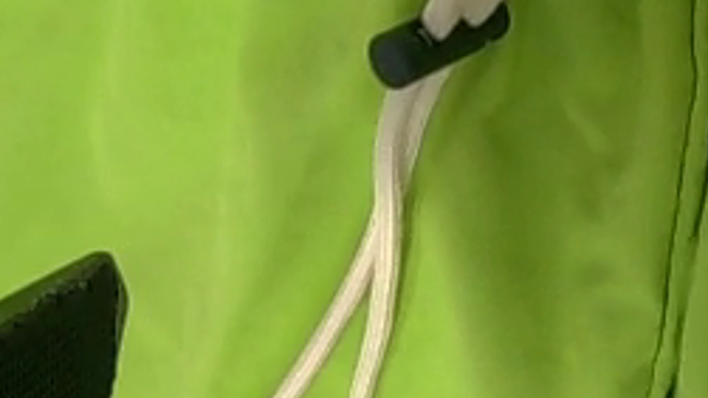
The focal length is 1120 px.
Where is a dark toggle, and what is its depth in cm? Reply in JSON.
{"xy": [427, 46], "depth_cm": 17.7}
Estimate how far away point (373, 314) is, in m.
0.223
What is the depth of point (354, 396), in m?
0.235
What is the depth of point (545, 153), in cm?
20.2
